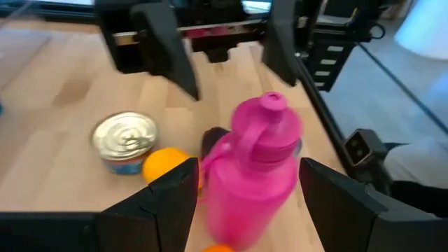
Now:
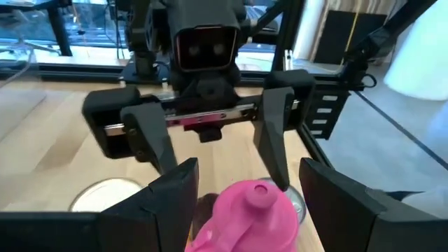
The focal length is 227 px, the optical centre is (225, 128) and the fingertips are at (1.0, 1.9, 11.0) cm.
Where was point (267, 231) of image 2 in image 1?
[277, 133]
